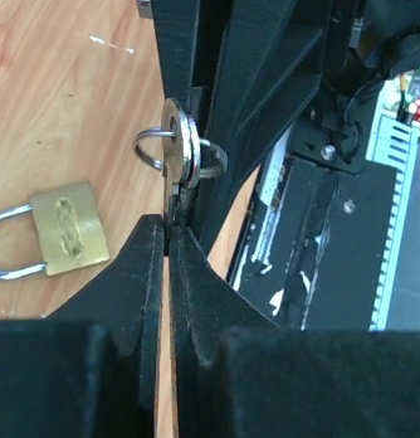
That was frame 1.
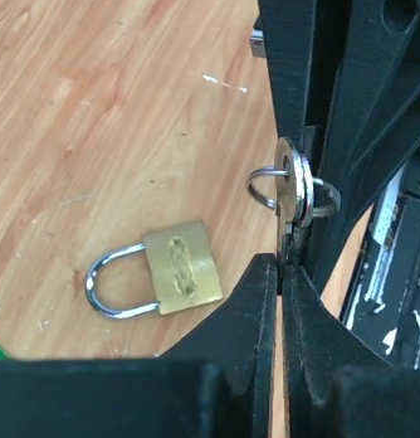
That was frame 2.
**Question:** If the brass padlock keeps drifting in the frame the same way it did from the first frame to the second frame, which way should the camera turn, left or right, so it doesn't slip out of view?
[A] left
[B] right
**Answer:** [B] right

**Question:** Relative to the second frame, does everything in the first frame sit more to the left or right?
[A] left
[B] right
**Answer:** [A] left

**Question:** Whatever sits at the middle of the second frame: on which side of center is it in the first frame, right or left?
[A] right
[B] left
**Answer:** [B] left

